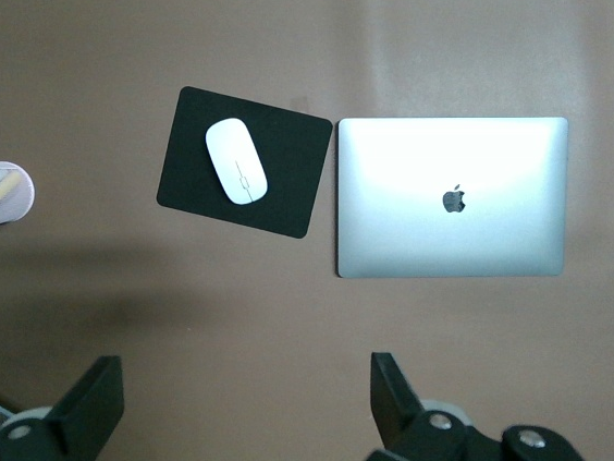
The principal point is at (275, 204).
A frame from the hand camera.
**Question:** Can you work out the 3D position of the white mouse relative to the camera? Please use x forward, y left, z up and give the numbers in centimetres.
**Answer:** (53.5, 5.7, 7.8)

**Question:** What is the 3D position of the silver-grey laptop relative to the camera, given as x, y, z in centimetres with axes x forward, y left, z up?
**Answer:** (55.3, -22.2, 1.0)

